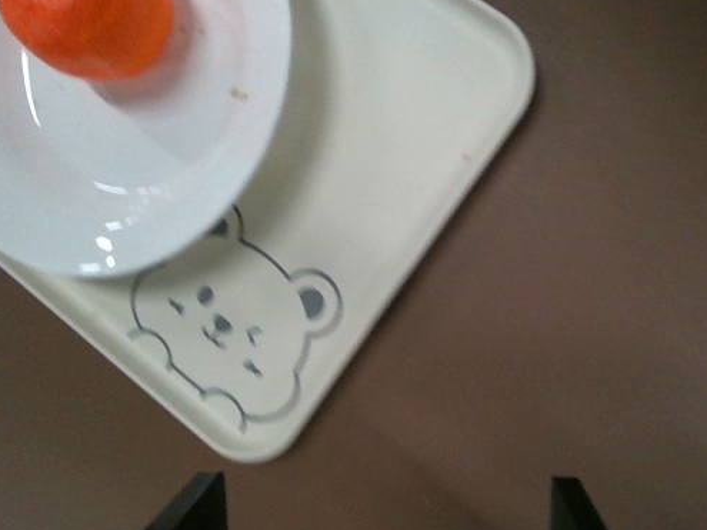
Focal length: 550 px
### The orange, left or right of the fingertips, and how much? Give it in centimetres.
The side-to-side move that centers the gripper on the orange is 14.6 cm to the left.

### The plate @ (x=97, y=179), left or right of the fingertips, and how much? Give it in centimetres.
The side-to-side move that centers the gripper on the plate @ (x=97, y=179) is 17.3 cm to the left.

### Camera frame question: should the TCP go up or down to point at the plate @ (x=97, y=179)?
For the fingers to point right at the plate @ (x=97, y=179), the wrist-cam view says move up.

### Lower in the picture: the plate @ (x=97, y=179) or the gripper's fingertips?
The gripper's fingertips are lower in the picture.

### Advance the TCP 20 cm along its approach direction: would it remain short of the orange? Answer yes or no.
no

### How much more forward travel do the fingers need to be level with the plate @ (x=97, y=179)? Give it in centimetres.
Projected onto the approach axis, the distance from the fingertips to the plate @ (x=97, y=179) comes to 15.8 cm.

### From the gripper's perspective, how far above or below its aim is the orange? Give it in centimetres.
In the tool frame, the up-or-down offset from the tool line to the orange is 17.8 cm up.

